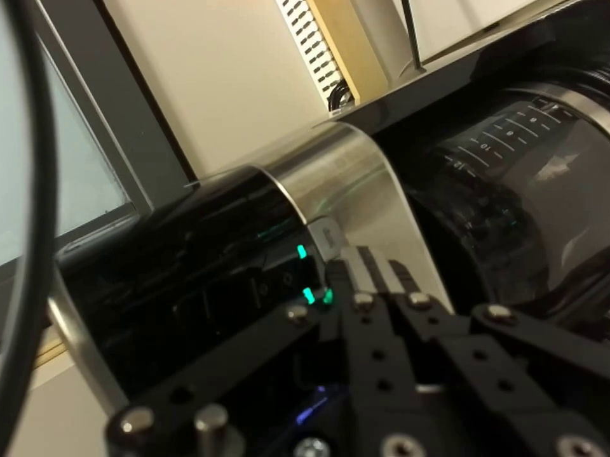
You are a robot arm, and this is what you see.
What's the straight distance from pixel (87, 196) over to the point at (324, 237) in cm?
46 centimetres.

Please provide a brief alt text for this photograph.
A tilted close-up shows a glossy black and metallic appliance behind the dark, bolted parts of a gripper.

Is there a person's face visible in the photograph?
No, there is not.

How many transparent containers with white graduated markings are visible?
There is one such container.

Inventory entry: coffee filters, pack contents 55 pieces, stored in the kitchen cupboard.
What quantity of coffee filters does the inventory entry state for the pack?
55 pieces.

